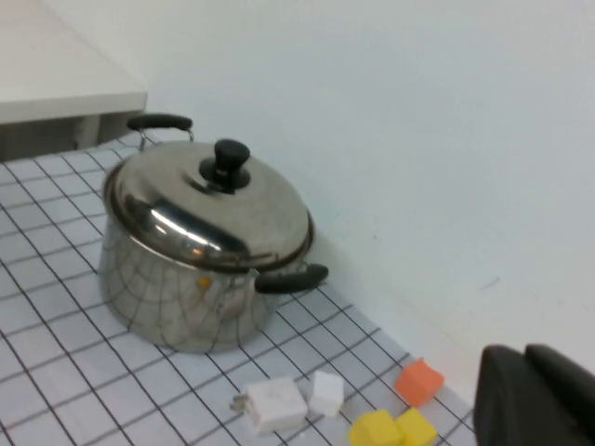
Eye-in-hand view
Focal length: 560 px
- The pot width?
a) 21.4 cm
b) 15.0 cm
c) 10.5 cm
- a
- The pot — depth?
a) 27.9 cm
b) 210.6 cm
c) 107.3 cm
d) 54.7 cm
- d
